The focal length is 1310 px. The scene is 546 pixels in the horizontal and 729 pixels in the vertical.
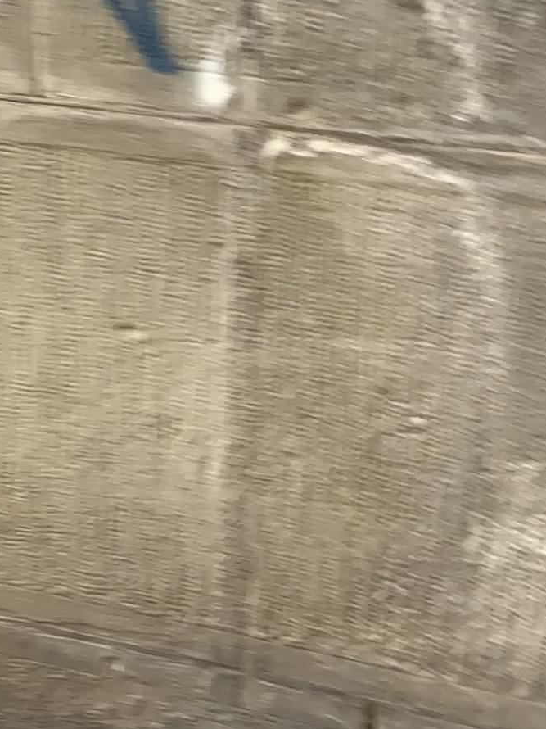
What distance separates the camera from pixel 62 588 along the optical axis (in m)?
2.23

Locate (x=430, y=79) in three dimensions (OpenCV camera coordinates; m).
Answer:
(0.22, -0.39, 1.76)

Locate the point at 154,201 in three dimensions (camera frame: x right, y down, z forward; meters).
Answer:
(-0.18, -0.24, 1.94)

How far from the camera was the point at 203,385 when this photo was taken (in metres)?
2.02

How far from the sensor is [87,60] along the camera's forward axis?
74.7 inches

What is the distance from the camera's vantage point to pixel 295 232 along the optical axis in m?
1.89

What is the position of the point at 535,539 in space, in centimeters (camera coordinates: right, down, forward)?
(38, 26, 194)

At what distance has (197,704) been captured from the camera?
7.29 ft

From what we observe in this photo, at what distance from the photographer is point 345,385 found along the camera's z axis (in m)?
1.95

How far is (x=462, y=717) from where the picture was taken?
207 centimetres

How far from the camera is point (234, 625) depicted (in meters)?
2.15

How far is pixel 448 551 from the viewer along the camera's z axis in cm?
199
